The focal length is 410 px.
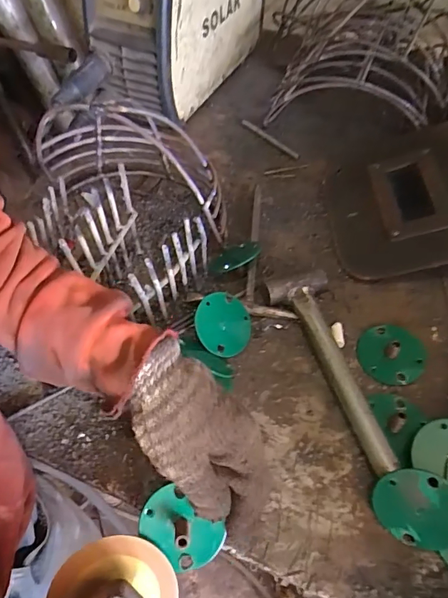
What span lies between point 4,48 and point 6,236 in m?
0.968

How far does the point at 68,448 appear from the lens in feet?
1.235

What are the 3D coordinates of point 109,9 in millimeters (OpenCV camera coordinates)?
(-153, -386, 549)

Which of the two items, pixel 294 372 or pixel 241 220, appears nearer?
pixel 294 372

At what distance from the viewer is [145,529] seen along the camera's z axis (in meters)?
0.323

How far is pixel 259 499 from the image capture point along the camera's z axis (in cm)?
31.9

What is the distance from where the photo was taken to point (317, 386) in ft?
1.387

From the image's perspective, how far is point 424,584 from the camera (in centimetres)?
31.7

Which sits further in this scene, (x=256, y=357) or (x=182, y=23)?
(x=182, y=23)

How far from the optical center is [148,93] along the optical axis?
59.2cm

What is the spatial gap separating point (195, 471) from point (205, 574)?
35.89 inches

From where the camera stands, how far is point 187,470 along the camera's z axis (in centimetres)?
29.6

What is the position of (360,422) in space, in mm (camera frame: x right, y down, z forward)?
(124, 112, 375)

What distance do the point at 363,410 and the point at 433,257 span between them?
0.200m

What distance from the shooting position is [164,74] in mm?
565

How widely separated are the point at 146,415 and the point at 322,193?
1.319ft

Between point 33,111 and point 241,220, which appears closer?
point 241,220

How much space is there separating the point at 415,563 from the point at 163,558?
0.200 m

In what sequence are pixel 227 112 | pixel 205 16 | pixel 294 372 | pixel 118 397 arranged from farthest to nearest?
1. pixel 227 112
2. pixel 205 16
3. pixel 294 372
4. pixel 118 397

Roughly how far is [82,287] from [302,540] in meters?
0.272

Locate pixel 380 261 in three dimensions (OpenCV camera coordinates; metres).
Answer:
(0.183, -0.044, 0.482)

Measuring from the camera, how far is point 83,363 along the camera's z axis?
31.3cm

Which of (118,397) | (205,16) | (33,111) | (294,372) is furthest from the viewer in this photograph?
(33,111)
